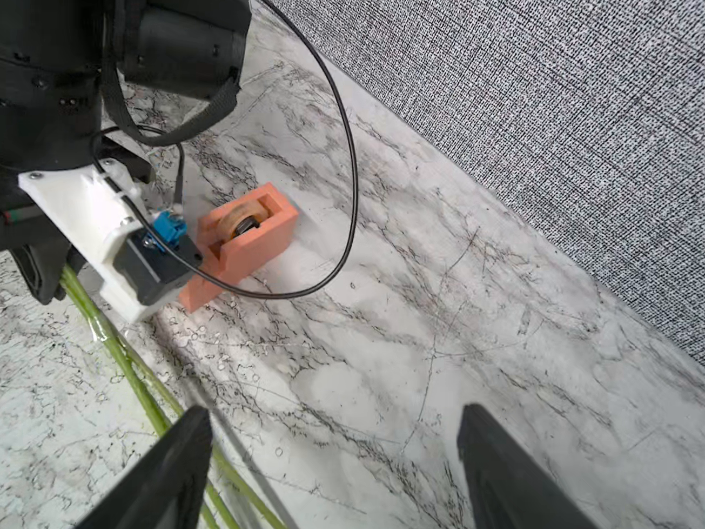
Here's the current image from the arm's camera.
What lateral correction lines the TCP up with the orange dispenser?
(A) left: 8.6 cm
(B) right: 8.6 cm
A
